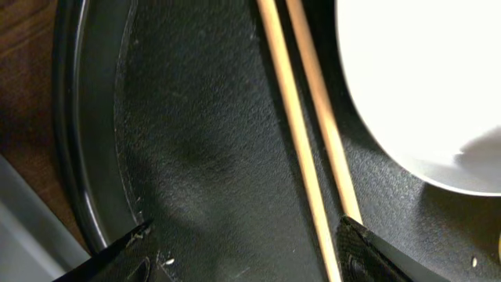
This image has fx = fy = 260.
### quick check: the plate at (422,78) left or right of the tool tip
Pretty sure it's right.

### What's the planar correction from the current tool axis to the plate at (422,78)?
Move the gripper 8.4 centimeters right and 4.6 centimeters up.

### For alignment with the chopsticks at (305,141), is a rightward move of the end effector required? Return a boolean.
true

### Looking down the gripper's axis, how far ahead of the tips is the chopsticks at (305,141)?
Something like 4.2 centimeters.

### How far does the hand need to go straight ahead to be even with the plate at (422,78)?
5.3 centimeters from the fingertips.

